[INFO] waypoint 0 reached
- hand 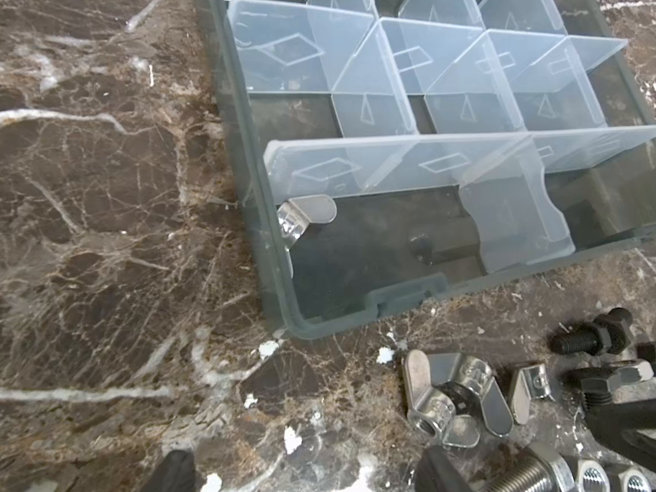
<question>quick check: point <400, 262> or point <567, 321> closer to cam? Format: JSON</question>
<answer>{"result": "point <400, 262>"}</answer>
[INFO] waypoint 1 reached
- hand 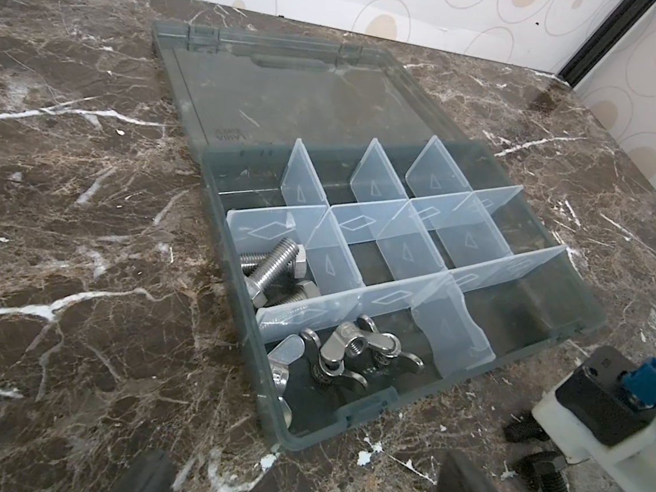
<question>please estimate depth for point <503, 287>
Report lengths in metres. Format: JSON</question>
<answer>{"result_m": 0.38}</answer>
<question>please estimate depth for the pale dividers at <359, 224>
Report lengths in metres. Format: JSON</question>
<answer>{"result_m": 0.31}</answer>
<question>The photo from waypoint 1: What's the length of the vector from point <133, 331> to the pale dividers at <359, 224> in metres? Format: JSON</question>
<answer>{"result_m": 0.18}</answer>
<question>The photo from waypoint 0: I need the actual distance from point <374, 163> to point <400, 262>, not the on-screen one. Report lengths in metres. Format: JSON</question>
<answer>{"result_m": 0.06}</answer>
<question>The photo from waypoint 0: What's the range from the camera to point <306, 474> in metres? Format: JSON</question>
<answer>{"result_m": 0.17}</answer>
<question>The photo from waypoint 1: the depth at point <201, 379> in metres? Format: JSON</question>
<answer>{"result_m": 0.24}</answer>
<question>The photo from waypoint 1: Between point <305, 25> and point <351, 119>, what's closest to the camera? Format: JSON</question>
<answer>{"result": "point <351, 119>"}</answer>
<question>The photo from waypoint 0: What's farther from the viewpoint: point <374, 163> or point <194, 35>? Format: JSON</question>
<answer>{"result": "point <194, 35>"}</answer>
